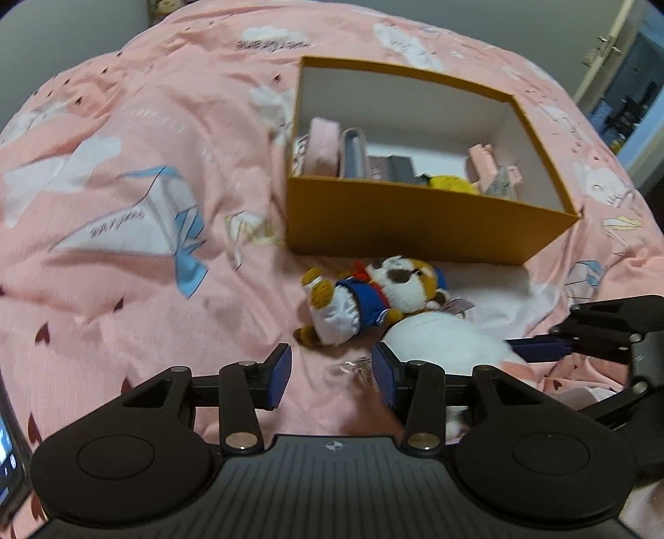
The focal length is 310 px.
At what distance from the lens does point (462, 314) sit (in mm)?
287

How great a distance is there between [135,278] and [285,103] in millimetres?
317

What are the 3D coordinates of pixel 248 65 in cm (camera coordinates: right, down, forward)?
(-14.9, -37.5, 43.9)

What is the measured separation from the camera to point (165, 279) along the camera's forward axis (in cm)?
20.5

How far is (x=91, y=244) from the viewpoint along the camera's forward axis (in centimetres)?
15.6

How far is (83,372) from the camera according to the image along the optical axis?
0.113m

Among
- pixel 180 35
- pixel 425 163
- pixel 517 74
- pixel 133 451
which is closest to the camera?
pixel 133 451

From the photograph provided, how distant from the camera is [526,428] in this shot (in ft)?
0.176

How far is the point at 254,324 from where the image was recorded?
0.232 metres

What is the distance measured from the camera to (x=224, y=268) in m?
0.251

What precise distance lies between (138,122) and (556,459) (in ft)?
1.133

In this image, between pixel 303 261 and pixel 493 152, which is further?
pixel 493 152

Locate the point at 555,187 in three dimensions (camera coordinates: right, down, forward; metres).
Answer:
(0.252, -0.103, 0.275)

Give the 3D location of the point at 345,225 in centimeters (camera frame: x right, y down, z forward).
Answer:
(1.1, -4.7, 27.9)

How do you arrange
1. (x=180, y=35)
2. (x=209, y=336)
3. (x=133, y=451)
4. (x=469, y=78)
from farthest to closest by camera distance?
(x=469, y=78) → (x=180, y=35) → (x=209, y=336) → (x=133, y=451)

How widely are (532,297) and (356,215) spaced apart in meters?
0.248

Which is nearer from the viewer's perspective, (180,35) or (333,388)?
(333,388)

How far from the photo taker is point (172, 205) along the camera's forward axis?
215mm

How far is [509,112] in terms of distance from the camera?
13.43 inches

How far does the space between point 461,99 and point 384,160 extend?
0.205m

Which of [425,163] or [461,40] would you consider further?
[461,40]

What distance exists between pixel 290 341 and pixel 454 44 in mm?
1201

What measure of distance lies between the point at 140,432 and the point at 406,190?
229 mm
